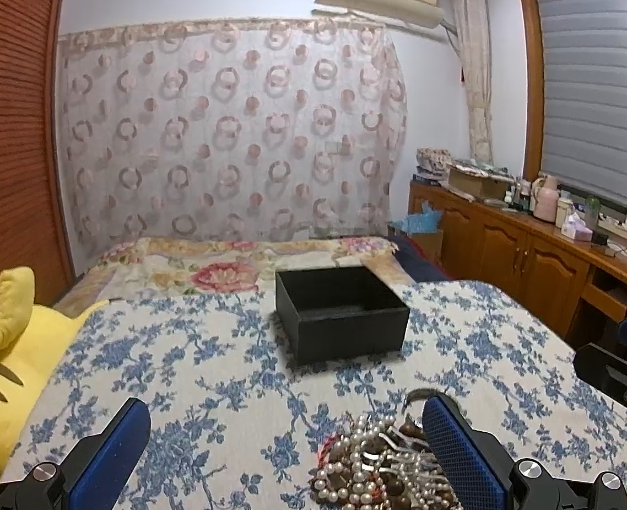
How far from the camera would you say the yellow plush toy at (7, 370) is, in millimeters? Approximately 372mm
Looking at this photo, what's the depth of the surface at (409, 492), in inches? Approximately 7in
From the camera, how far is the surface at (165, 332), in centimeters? Approximately 39cm
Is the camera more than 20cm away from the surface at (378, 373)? Yes
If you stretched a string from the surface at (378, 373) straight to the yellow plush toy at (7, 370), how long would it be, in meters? Approximately 0.59m
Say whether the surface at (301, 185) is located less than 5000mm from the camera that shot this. Yes
